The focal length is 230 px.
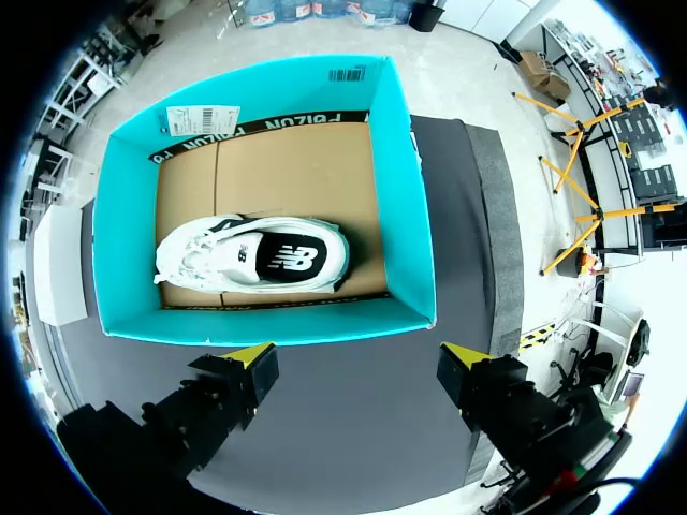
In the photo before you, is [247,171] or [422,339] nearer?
[247,171]

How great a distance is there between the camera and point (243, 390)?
68 millimetres

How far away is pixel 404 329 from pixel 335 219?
0.646 feet

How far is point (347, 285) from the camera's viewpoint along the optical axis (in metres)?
0.319

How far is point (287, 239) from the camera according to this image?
0.267m

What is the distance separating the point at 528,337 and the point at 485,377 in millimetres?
1758

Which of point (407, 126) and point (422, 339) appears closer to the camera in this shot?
point (407, 126)

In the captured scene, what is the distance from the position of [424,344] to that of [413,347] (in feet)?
0.061

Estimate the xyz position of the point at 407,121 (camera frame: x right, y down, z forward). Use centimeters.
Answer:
(4.3, -12.7, 16.8)

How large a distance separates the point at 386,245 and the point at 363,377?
0.690 feet

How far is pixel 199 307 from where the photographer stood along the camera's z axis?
0.290 meters

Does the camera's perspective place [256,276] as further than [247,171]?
No

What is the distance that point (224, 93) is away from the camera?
0.179 m

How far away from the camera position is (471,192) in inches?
13.57

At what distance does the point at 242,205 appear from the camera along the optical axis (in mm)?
299

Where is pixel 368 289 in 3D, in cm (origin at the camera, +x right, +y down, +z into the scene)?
(1.4, 3.6, 32.1)

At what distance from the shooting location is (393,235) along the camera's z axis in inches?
10.49

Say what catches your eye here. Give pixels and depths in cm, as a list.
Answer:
- teal box (400, 193): 22.2 cm
